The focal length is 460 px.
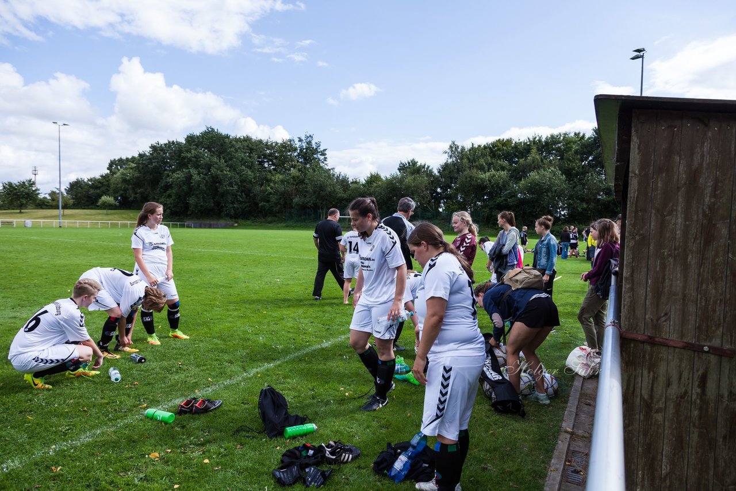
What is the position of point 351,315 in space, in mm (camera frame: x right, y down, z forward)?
(-335, 1381, 9000)

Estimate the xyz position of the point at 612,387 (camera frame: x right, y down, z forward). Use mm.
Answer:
(917, 533, 1711)

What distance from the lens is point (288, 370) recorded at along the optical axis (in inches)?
231

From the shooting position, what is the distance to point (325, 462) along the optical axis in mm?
3699

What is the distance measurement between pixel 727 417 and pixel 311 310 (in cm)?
734

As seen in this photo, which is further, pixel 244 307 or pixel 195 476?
pixel 244 307

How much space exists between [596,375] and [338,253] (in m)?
5.94

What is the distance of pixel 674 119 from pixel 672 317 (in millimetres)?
1381

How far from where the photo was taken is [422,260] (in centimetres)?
326

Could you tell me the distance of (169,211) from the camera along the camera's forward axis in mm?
68125

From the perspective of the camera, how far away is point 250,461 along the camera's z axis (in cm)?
371

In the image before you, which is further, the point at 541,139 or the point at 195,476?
the point at 541,139

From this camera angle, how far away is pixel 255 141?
76562 mm

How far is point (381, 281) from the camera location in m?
4.85

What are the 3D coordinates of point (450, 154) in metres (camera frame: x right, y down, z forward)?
(10.35, -11.36, 57.09)

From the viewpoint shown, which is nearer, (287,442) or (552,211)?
(287,442)

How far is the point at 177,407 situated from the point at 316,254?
1666cm

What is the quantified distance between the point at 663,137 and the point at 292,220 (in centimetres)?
5975

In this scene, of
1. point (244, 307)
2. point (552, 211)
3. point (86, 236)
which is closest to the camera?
point (244, 307)

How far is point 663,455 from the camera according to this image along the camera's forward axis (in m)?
3.32

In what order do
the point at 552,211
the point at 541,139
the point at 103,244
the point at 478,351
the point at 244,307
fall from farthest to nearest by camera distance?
the point at 541,139, the point at 552,211, the point at 103,244, the point at 244,307, the point at 478,351

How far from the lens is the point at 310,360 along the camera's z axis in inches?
248

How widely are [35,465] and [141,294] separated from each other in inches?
114
